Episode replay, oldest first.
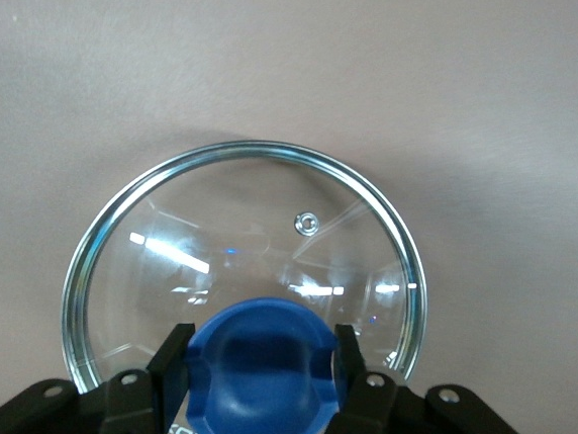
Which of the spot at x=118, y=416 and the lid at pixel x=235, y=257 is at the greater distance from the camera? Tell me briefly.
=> The lid at pixel x=235, y=257.
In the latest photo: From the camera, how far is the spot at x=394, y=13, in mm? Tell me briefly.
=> I'd say 207 millimetres.
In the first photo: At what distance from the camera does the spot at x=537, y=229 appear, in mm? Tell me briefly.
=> The spot at x=537, y=229 sits about 235 millimetres away.
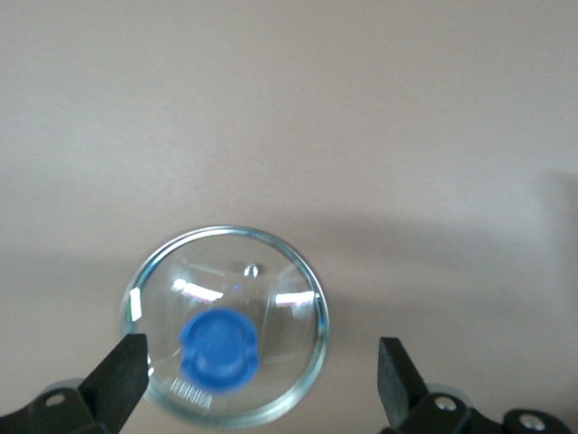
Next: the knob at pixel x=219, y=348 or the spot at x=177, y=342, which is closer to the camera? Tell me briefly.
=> The knob at pixel x=219, y=348, I think.
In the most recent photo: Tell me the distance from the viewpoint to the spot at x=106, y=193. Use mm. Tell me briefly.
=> I'd estimate 322 millimetres.
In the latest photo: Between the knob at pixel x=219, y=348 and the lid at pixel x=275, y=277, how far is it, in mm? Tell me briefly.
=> Just about 79 millimetres.
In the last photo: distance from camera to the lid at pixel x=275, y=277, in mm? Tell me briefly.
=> Around 335 millimetres.
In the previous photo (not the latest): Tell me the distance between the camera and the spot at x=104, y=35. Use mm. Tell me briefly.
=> I'd estimate 205 millimetres.
